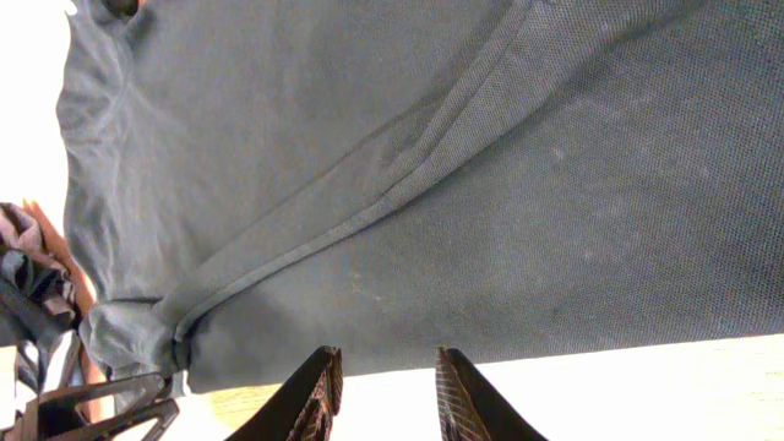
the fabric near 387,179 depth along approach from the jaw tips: 12 centimetres
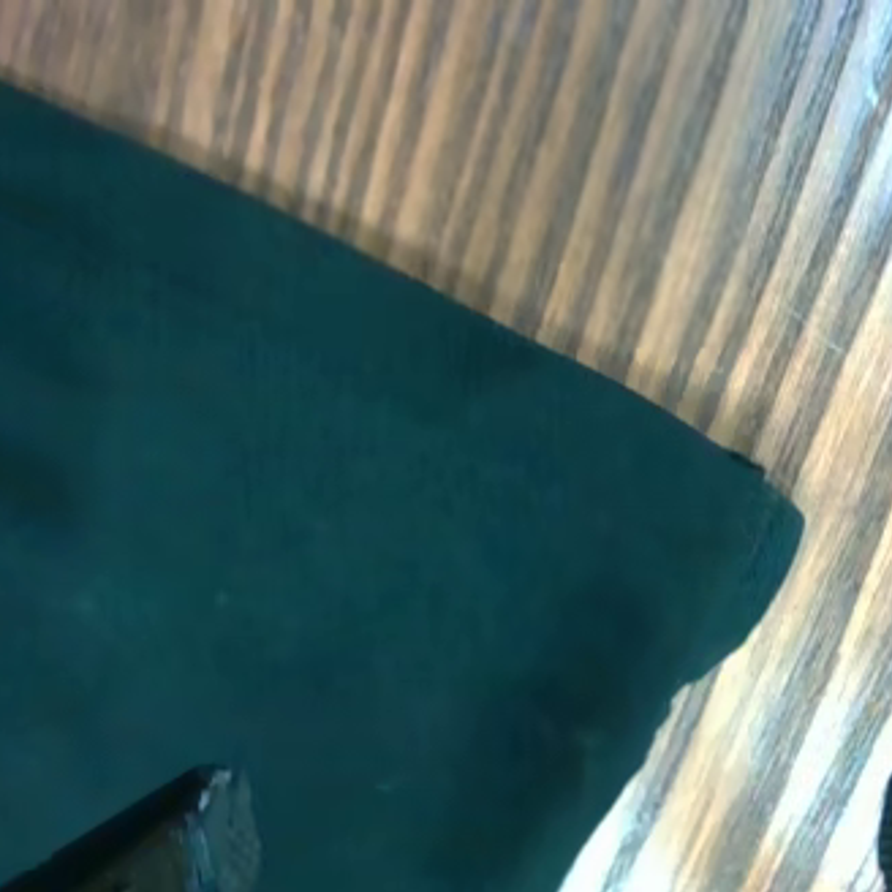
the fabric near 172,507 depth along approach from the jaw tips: 6 centimetres
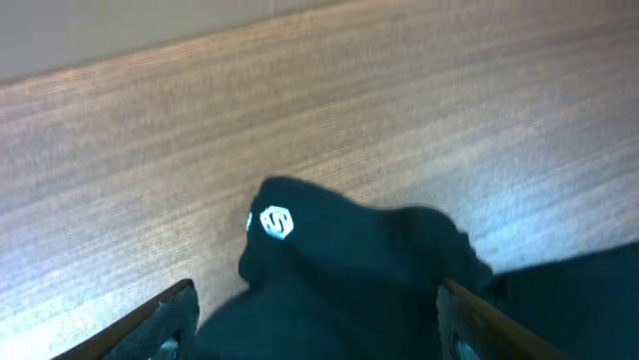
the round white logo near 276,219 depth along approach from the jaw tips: 10 centimetres
